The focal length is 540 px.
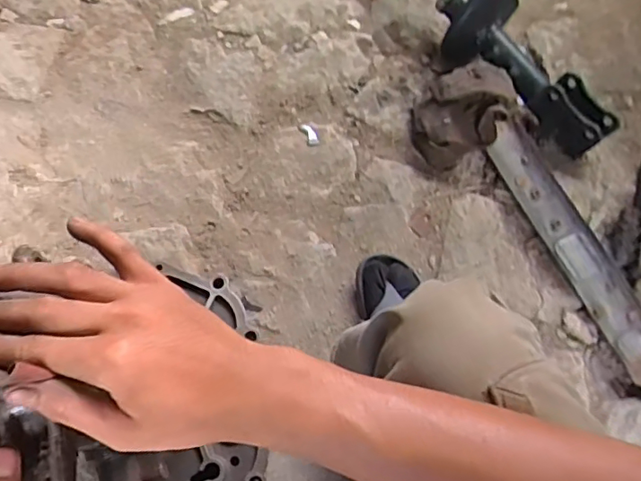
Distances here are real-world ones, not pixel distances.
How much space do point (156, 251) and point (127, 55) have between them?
0.41 m

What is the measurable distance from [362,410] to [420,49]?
2.905 ft

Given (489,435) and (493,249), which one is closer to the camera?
(489,435)

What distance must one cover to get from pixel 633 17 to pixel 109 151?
3.099 feet

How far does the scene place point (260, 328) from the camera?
2.742 ft

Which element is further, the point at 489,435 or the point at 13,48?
the point at 13,48

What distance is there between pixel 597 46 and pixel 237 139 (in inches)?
26.32

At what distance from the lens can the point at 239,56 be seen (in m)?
1.00

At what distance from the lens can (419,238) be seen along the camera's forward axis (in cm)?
92.4

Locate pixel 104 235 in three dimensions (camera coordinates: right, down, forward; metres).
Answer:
(-0.120, -0.003, 0.289)

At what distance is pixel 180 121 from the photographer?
3.159ft

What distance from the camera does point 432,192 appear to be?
94.9cm

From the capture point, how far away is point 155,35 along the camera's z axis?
1.01m

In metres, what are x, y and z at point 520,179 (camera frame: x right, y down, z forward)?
(0.319, -0.099, 0.936)

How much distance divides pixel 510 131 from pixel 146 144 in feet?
2.01

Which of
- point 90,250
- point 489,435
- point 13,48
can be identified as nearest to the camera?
point 489,435

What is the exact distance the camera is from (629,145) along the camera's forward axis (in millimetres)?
988

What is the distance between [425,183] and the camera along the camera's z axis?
0.95m

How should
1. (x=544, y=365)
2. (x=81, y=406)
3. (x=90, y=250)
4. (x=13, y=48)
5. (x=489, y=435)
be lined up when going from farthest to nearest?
(x=13, y=48) → (x=90, y=250) → (x=544, y=365) → (x=489, y=435) → (x=81, y=406)

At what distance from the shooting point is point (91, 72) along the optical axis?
970 millimetres

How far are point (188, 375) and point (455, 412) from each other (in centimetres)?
14.3

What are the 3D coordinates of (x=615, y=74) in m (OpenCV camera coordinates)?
(0.487, -0.277, 0.987)

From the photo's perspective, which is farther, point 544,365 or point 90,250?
point 90,250
